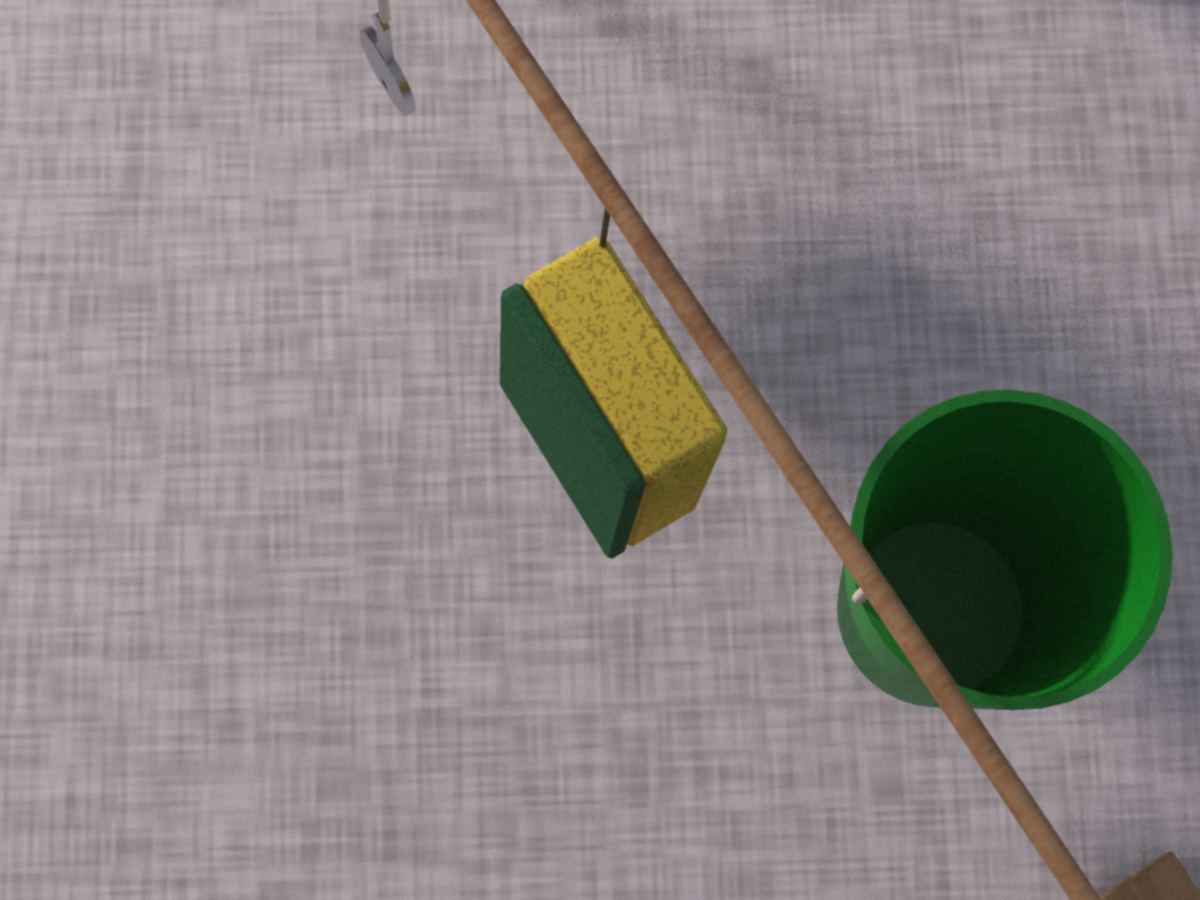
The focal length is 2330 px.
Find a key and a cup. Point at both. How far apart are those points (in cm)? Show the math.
Key: pixel (386, 65), depth ≈ 70.4 cm
Cup: pixel (1009, 551), depth ≈ 64.5 cm
Gap across the image ≈ 22.9 cm
Depth gap = 70.4 − 64.5 = 5.9 cm
Straight-line distance = √(gap across the image² + depth gap²) = √(22.9² + 5.9²) = 23.6 cm
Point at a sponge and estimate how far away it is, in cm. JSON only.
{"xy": [607, 396], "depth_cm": 57.7}
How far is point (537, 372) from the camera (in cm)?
59.6
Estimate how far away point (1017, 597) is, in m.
0.649
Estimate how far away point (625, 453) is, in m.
0.574
